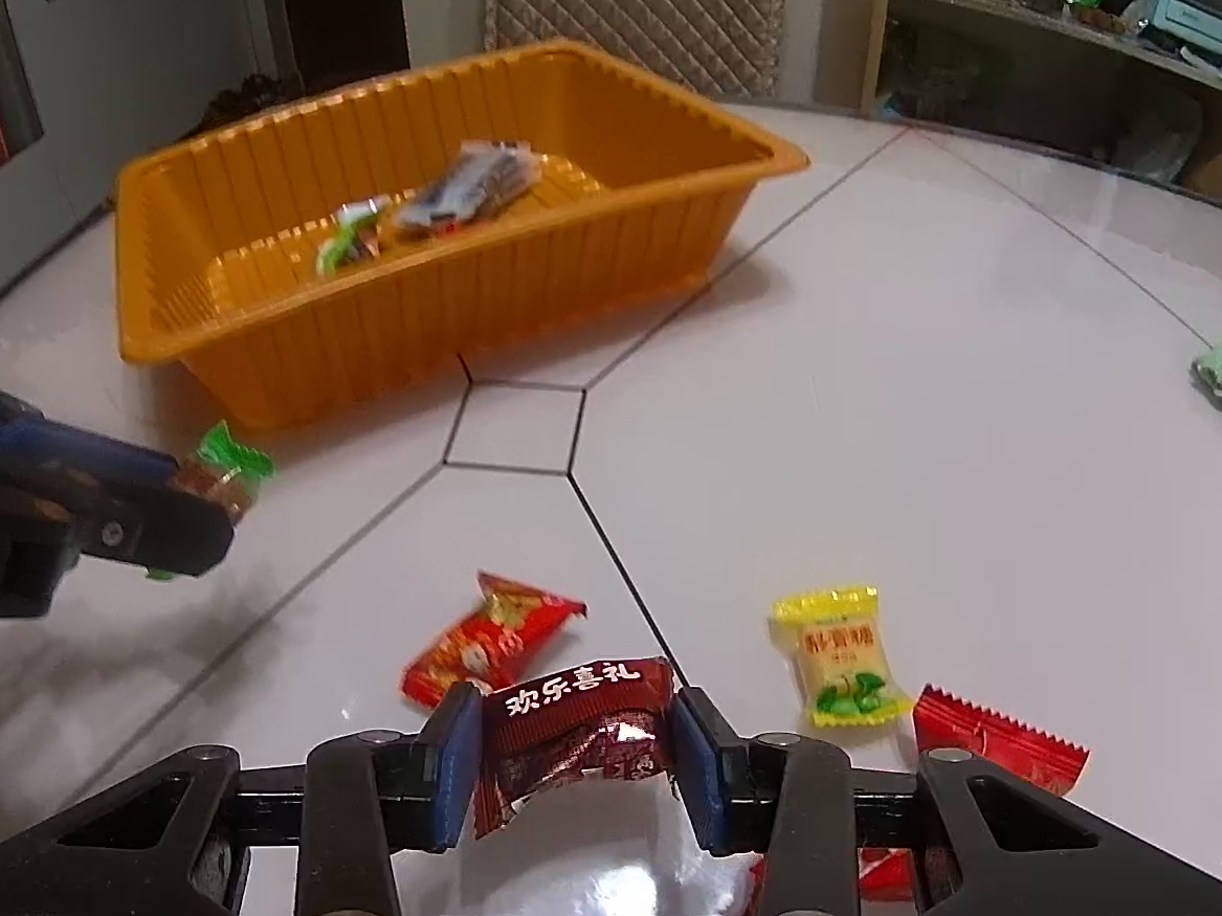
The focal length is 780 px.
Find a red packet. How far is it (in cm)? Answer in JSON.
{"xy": [487, 645], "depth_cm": 20.1}
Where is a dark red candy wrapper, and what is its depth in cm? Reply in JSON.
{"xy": [586, 720], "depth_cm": 13.5}
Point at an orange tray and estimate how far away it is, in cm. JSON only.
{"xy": [348, 342], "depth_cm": 26.4}
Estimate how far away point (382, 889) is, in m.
0.063
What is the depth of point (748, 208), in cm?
39.2
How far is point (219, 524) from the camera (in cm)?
16.4
